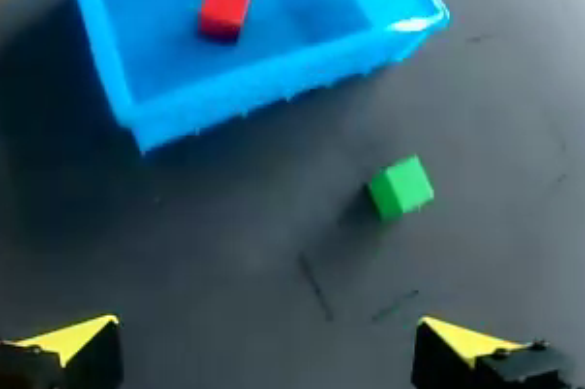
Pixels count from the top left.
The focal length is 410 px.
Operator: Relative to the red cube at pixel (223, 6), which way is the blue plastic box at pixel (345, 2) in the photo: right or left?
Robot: Right
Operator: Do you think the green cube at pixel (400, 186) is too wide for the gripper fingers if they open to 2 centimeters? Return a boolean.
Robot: True
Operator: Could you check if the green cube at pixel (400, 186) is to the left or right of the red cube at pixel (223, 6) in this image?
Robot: Right
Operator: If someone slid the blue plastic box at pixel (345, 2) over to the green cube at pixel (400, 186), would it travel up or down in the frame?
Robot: Down
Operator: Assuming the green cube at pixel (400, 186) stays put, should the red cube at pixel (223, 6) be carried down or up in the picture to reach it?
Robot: Down
